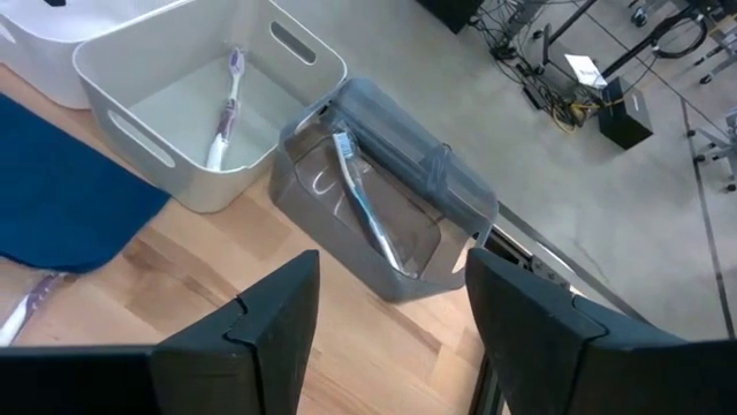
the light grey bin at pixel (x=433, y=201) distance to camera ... 43.1 centimetres
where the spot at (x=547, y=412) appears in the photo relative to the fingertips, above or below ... below
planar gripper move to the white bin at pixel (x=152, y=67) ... left by 20.0 centimetres, up by 5.4 centimetres
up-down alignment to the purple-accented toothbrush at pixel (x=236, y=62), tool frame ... up by 5.7 centimetres
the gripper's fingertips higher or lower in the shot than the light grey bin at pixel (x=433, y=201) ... lower
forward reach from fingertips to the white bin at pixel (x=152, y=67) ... 25.4 centimetres
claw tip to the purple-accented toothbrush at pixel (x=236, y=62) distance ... 36.5 centimetres
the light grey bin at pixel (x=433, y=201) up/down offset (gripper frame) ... down by 9.2 centimetres
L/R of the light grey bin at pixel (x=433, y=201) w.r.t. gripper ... right
